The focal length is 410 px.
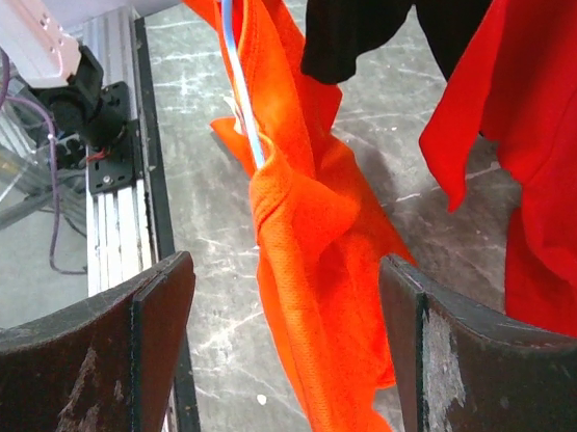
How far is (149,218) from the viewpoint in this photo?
1.882ft

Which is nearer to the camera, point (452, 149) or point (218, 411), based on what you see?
point (452, 149)

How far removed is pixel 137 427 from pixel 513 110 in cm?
24.3

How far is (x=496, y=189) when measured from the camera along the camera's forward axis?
0.477 metres

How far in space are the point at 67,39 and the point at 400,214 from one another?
0.451m

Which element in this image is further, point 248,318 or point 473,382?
point 248,318

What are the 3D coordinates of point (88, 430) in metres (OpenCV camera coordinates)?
(-0.037, 0.040, 0.076)

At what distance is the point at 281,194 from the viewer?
6.14 inches

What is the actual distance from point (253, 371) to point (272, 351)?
0.030 meters

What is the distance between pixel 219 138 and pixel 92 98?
17.5 centimetres

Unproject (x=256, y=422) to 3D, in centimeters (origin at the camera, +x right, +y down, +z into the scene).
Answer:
(-3.4, 21.9, 43.4)

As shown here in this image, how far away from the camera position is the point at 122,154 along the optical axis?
24.12 inches

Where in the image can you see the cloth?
(315,307)

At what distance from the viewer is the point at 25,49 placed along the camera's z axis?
44.6cm

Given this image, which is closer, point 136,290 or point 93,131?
point 136,290

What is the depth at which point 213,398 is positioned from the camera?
45.4cm

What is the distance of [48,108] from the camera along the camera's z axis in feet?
1.672

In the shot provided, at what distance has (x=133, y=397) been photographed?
0.096 metres
